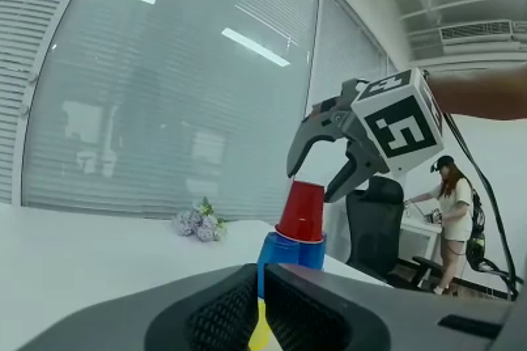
**Question:** Tell me the distance from the viewpoint to the red cup. (Unit: m) A rough figure will do. Answer in a sentence.
**Answer:** The camera is separated from the red cup by 0.26 metres.

**Question:** how long is the red cup actually, not in the image
(Unit: m) A rough figure will do. Answer in a sentence.
**Answer:** The estimated length of the red cup is 0.08 metres.

**Question:** Is the red cup small enough across to fit a 0.02 metres opening? Write 1 for yes and 0 for no.
**Answer:** 0

